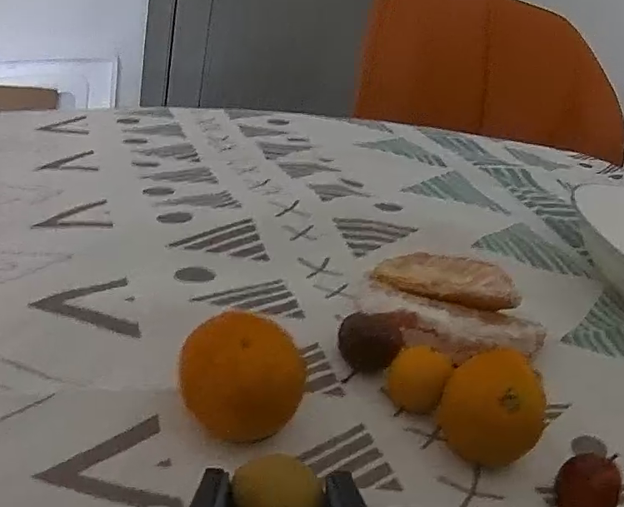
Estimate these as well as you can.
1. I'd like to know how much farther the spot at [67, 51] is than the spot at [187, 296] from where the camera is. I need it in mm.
1255 mm
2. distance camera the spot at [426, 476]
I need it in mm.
195 mm
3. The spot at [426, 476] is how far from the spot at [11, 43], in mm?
1639 mm
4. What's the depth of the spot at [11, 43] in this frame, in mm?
1453 mm
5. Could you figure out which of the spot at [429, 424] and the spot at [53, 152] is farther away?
the spot at [53, 152]
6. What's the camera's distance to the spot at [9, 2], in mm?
1403 mm
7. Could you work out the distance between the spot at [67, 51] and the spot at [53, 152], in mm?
1312 mm
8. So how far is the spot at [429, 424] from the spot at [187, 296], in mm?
115 mm
